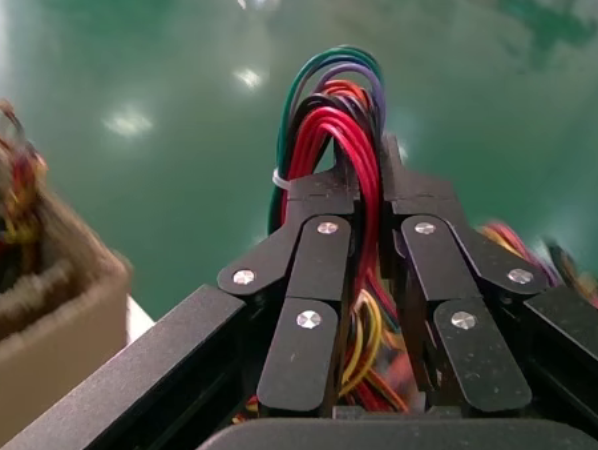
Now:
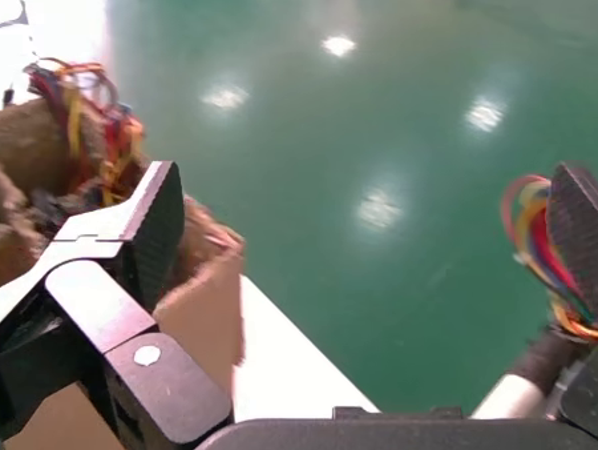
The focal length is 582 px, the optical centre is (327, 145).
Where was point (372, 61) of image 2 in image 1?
[279, 97]
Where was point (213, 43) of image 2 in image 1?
[120, 70]
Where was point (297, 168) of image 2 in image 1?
[197, 199]
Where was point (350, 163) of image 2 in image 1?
[250, 196]
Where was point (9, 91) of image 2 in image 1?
out of view
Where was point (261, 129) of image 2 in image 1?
[163, 159]
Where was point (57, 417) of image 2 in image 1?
out of view
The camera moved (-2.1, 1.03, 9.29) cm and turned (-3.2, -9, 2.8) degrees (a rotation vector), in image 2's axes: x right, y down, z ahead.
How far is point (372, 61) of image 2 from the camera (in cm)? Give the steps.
In image 1: (279, 97)
Lens distortion: small
Without the rotation = (279, 97) rotated by (3.2, 9, -2.8) degrees = (367, 64)
Shift in x = 367 - 372 = -5 px, too small to triangulate
Depth: about 273.8 cm
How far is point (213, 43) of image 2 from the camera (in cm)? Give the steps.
In image 1: (120, 70)
Lens distortion: small
Without the rotation = (120, 70) rotated by (3.2, 9, -2.8) degrees = (213, 48)
Shift in y = 48 - 43 = 5 px, too small to triangulate
Depth: about 267.1 cm
